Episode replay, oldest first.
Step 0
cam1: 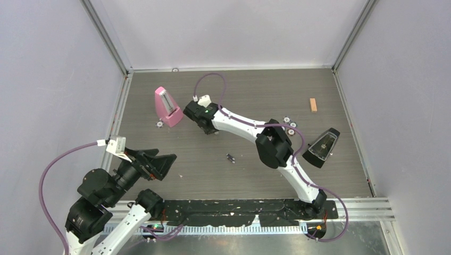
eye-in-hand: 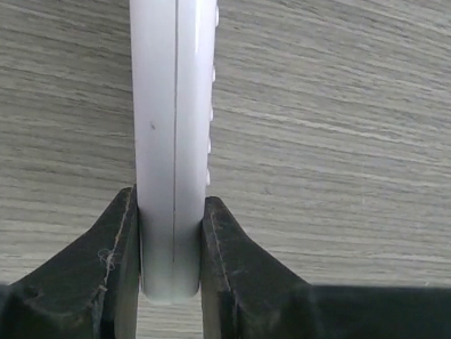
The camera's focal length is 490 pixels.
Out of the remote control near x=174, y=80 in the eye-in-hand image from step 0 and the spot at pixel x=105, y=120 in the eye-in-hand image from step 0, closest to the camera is the remote control near x=174, y=80 in the eye-in-hand image from step 0.
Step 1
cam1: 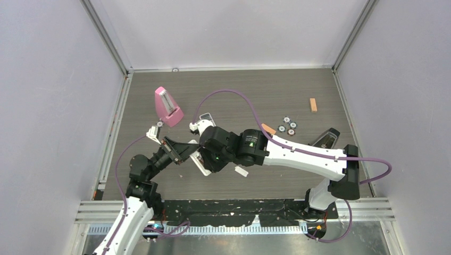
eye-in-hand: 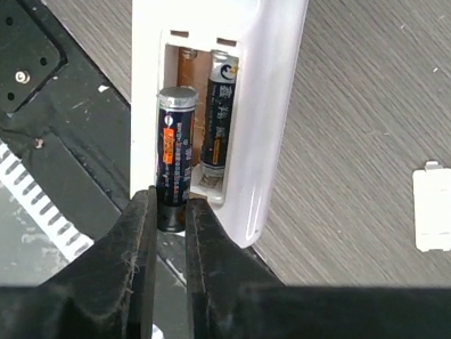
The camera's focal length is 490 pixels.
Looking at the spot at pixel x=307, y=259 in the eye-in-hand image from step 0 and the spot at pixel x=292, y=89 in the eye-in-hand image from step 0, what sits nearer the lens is the spot at pixel x=292, y=89 in the eye-in-hand image from step 0.
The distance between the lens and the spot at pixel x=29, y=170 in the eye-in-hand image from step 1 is 383 mm.
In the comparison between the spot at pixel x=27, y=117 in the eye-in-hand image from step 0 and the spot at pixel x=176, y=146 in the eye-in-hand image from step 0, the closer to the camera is the spot at pixel x=176, y=146 in the eye-in-hand image from step 0.
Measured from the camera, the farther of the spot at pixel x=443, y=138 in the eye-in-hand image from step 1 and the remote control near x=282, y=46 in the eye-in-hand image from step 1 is the spot at pixel x=443, y=138 in the eye-in-hand image from step 1.
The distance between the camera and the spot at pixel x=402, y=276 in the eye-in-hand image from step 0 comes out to 238 mm.
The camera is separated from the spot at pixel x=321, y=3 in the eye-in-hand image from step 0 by 177 mm.
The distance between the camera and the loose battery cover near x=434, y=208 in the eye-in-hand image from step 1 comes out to 344 mm.
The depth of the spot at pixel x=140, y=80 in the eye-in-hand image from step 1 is 144 mm.
